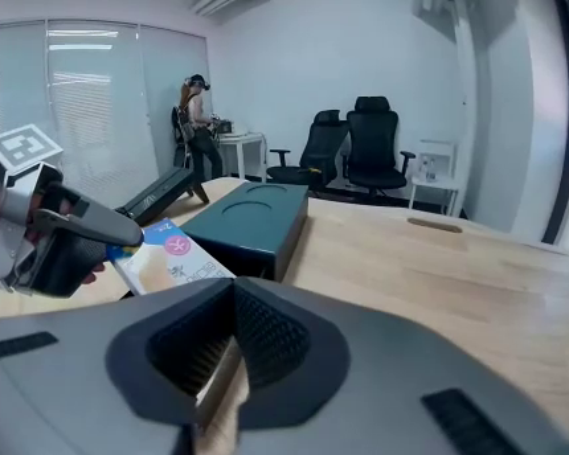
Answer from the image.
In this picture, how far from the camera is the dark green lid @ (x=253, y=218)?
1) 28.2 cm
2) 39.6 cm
1
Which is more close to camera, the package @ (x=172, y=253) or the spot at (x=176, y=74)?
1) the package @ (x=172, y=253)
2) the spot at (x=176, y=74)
1
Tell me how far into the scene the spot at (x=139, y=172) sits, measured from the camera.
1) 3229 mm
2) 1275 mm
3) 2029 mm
3
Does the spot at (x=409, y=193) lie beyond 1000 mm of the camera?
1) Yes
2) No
1
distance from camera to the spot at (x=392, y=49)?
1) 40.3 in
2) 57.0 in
2
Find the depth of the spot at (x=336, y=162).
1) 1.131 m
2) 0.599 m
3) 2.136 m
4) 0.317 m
3
